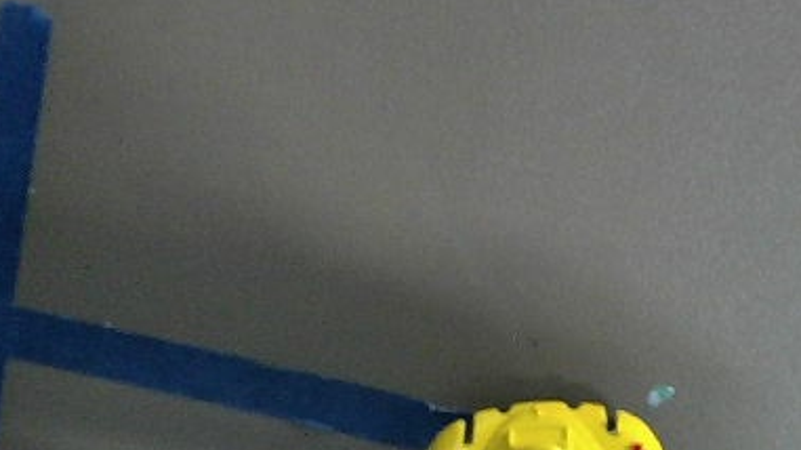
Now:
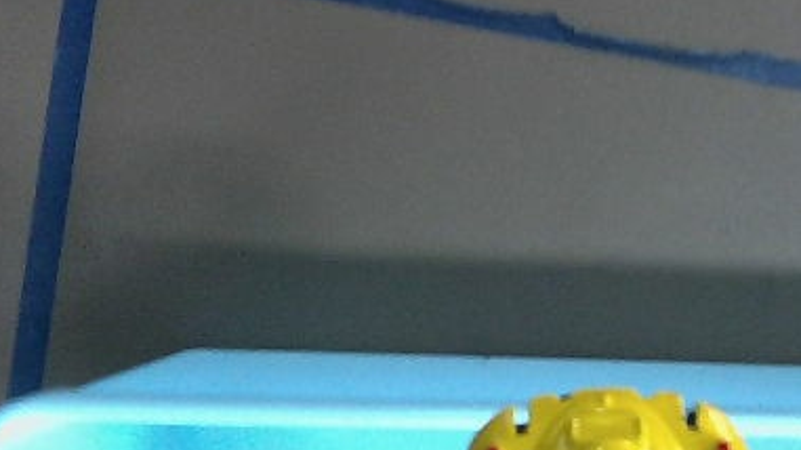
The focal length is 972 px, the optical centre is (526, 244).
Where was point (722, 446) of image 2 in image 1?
moved
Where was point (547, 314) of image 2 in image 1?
out of view
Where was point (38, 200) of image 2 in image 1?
out of view
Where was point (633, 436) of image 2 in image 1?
moved
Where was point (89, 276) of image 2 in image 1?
out of view
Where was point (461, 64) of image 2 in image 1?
out of view
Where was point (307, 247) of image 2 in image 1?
out of view
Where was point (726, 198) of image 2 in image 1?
out of view
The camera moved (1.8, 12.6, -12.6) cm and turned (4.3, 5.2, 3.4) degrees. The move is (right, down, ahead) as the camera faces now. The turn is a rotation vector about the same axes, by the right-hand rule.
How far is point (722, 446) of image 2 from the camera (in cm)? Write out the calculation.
Match in image 1: it moved, so can't triangulate
Depth by eye: about 13.2 cm
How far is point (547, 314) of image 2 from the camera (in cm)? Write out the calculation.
Match in image 1: out of view, so can't triangulate
Depth by eye: about 30.9 cm
